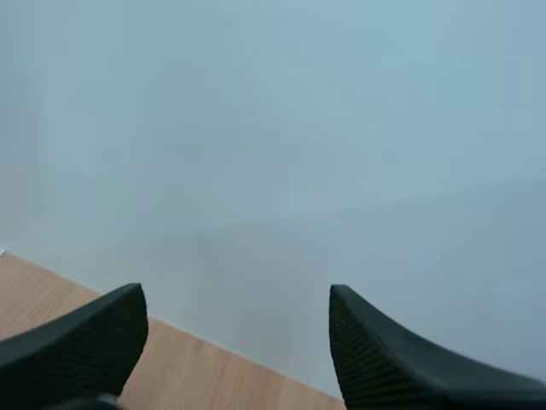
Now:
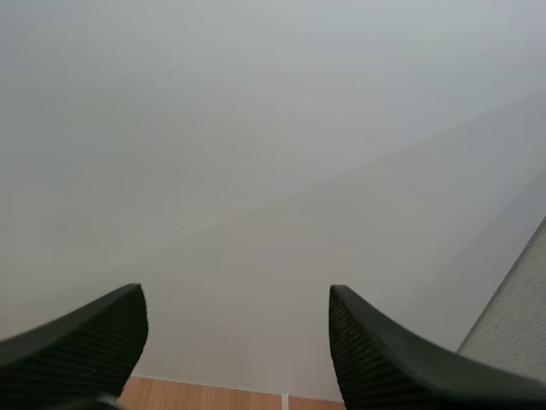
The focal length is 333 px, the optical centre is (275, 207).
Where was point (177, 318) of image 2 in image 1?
[240, 317]
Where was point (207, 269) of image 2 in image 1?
[286, 274]
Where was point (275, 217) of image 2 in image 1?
[393, 227]
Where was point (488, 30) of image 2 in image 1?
out of view
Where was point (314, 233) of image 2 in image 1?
[445, 258]
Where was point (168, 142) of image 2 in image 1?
[260, 103]
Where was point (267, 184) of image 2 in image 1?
[394, 181]
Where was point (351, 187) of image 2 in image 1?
[529, 204]
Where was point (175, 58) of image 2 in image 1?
out of view
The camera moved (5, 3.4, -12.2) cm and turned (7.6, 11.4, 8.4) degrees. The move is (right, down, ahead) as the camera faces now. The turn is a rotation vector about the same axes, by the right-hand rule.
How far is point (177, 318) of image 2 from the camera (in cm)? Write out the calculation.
In image 1: (240, 317)
Lens distortion: small
Without the rotation = (240, 317) rotated by (-7.6, -11.4, -8.4) degrees = (189, 384)
Disparity in y = 384 − 318 = 66 px
Pixels from centre = 384 − 207 = 177 px
Depth = (focal length × move down − pixels from centre × move ahead) / disparity = (333 × 3.4 − 177 × (-12.2)) / 66 = (1132.2 − (-2159.4)) / 66 = 3291.6 / 66 = 49.9 cm
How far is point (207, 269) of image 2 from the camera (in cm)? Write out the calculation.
In image 1: (286, 274)
Lens distortion: small
Without the rotation = (286, 274) rotated by (-7.6, -11.4, -8.4) degrees = (232, 325)
Disparity in y = 325 − 269 = 56 px
Pixels from centre = 325 − 207 = 118 px
Depth = (focal length × move down − pixels from centre × move ahead) / disparity = (333 × 3.4 − 118 × (-12.2)) / 56 = (1132.2 − (-1439.6)) / 56 = 2571.8 / 56 = 45.9 cm
